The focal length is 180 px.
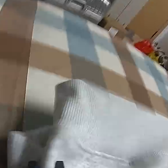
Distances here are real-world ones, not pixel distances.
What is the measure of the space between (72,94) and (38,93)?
52 mm

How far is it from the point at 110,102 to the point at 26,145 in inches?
3.33

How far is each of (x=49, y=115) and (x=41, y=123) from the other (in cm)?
1.4

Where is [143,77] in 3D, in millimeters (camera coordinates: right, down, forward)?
(127, -19, 364)

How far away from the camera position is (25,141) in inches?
4.50

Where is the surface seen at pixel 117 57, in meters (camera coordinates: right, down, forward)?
(0.067, -0.055, 0.344)

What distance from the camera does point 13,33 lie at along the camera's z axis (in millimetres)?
214

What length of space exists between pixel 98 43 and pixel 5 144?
26.2cm

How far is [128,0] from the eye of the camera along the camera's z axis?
144.6 centimetres

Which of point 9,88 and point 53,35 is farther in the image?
point 53,35

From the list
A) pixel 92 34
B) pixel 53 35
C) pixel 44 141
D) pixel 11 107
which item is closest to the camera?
pixel 44 141

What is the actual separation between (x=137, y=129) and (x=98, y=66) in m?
0.135

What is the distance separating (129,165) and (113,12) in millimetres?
1574

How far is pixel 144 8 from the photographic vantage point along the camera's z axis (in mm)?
1919

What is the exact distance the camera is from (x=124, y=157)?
6.10 inches

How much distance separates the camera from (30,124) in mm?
146

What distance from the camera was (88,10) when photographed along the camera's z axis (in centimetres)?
127.7

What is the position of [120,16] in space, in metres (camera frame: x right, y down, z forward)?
(0.364, -0.645, 1.561)

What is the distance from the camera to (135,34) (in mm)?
2200

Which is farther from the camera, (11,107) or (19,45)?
(19,45)

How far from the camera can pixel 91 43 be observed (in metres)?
0.317

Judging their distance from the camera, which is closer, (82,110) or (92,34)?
(82,110)

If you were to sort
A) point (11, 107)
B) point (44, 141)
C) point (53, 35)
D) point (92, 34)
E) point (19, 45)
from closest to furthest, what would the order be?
1. point (44, 141)
2. point (11, 107)
3. point (19, 45)
4. point (53, 35)
5. point (92, 34)
